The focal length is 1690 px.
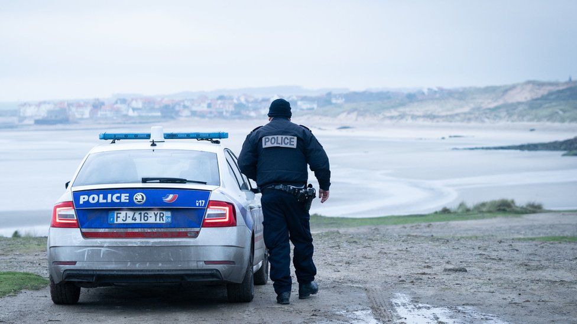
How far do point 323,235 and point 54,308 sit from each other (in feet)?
63.1

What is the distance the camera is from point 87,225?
1456 cm

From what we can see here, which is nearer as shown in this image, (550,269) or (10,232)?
(550,269)

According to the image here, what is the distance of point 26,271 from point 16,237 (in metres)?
13.9

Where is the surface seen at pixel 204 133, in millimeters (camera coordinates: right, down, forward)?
(-868, -301, 17578)

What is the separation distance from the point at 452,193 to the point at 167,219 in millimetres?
61034

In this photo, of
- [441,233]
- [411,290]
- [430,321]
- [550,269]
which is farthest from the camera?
[441,233]

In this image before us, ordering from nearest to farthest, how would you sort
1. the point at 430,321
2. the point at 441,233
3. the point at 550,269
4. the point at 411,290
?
the point at 430,321
the point at 411,290
the point at 550,269
the point at 441,233

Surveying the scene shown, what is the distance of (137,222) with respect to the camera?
14.5 m

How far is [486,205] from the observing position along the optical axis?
58.5 m

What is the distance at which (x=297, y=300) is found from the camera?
55.7 ft

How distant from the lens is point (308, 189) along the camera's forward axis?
16.2 m

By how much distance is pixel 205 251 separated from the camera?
47.8 feet

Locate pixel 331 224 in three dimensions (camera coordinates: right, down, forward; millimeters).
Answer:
(1228, 1795, 48531)

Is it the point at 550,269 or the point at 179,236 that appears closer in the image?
the point at 179,236

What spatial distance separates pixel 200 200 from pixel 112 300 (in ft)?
8.39

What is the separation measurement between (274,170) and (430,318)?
7.93 feet

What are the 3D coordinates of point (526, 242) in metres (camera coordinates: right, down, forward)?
(4.46, 1.51, 31.73)

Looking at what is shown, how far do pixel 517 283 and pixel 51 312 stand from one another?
20.5ft

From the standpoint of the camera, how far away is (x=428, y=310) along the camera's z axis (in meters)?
15.5

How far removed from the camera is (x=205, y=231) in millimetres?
14609

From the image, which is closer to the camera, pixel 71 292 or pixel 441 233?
pixel 71 292

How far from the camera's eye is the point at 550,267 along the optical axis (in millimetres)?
22828
